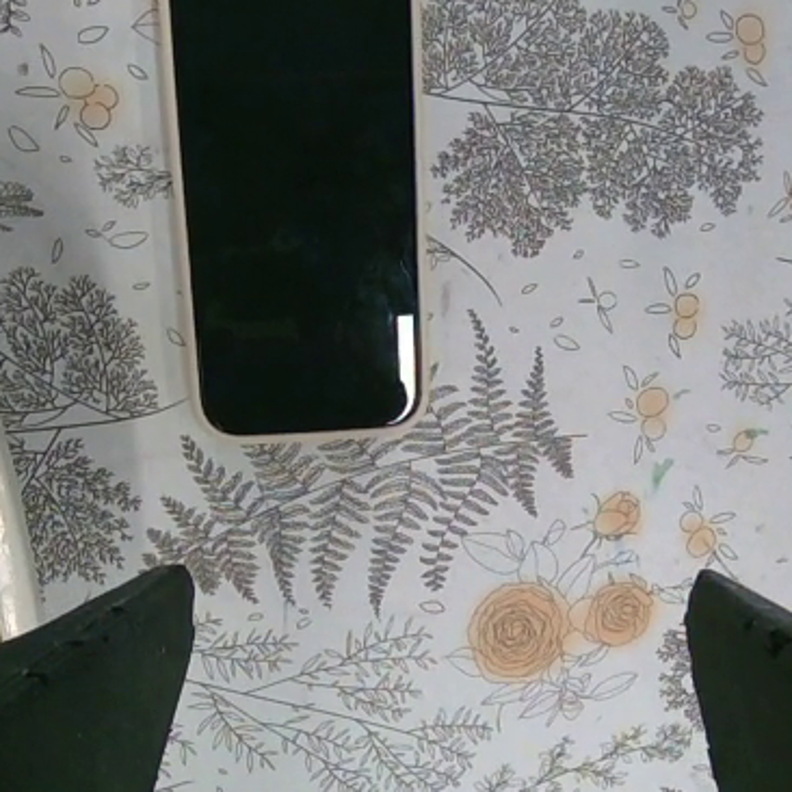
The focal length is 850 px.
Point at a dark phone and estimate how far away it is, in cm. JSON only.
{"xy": [291, 35], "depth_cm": 24.3}
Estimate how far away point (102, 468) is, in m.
0.268
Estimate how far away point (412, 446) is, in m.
0.292
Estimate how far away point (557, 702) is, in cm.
32.9
